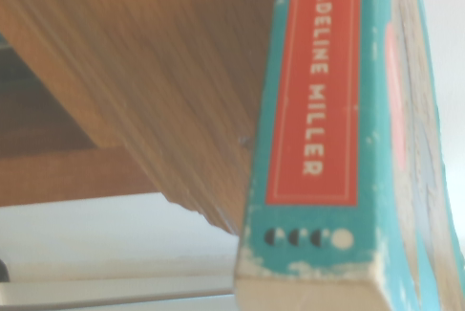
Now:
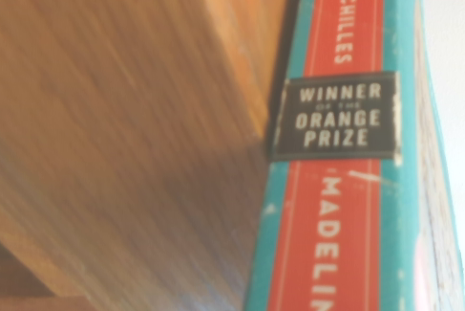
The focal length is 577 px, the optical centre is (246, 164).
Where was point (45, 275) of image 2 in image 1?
[88, 125]
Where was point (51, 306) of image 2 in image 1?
[92, 159]
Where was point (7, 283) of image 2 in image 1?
[52, 142]
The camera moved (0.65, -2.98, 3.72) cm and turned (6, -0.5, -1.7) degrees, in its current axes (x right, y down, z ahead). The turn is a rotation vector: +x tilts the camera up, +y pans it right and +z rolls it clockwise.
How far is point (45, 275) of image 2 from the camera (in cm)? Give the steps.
In image 1: (88, 125)
Lens distortion: small
Without the rotation = (88, 125) rotated by (-6, 0.5, 1.7) degrees = (94, 181)
Shift in y = 181 − 275 = -94 px
Pixels from centre = 181 − 164 = 17 px
Depth = (focal length × move down − pixels from centre × move ahead) / shift = (577 × (-2.98) − 17 × 3.72) / (-94) = (-1719.46 − 63.24) / (-94) = -1782.7 / (-94) = 19.0 cm
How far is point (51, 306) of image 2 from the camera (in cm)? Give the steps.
In image 1: (92, 159)
Lens distortion: small
Without the rotation = (92, 159) rotated by (-6, 0.5, 1.7) degrees = (96, 215)
Shift in y = 215 − 306 = -91 px
Pixels from centre = 215 − 164 = 51 px
Depth = (focal length × move down − pixels from centre × move ahead) / shift = (577 × (-2.98) − 51 × 3.72) / (-91) = (-1719.46 − 189.72) / (-91) = -1909.18 / (-91) = 21.0 cm
